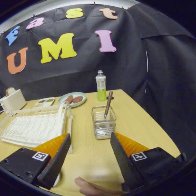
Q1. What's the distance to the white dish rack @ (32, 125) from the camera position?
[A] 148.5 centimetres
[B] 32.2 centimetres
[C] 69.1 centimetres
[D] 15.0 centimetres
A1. B

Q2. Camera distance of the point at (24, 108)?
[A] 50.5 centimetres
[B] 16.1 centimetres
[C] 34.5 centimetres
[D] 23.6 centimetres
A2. A

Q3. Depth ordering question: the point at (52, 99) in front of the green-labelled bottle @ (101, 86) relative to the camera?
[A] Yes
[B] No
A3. B

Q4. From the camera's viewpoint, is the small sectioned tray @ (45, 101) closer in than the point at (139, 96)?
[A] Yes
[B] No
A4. A

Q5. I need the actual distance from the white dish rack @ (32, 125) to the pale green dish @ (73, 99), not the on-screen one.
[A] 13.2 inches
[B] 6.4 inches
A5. A

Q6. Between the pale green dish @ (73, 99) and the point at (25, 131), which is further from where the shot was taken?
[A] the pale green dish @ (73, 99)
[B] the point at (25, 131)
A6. A

